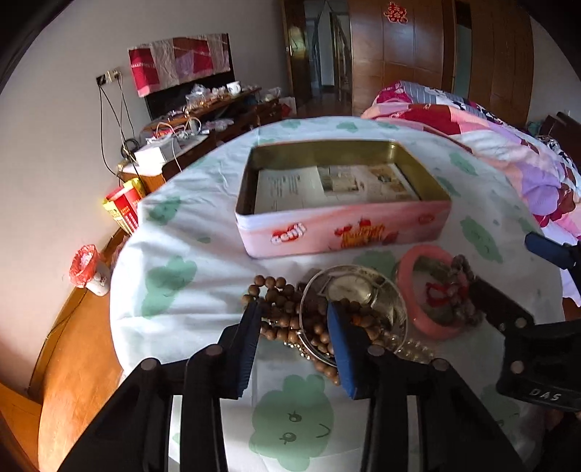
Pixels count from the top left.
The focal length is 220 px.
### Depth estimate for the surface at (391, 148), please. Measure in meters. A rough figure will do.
0.27 m, roughly.

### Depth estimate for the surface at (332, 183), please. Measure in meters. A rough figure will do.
0.27 m, roughly.

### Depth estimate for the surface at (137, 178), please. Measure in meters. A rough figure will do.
1.00 m, roughly.

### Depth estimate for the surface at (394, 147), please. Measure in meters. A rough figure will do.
0.27 m, roughly.

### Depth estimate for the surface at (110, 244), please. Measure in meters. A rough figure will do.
1.07 m, roughly.

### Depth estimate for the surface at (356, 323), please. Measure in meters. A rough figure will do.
0.12 m, roughly.

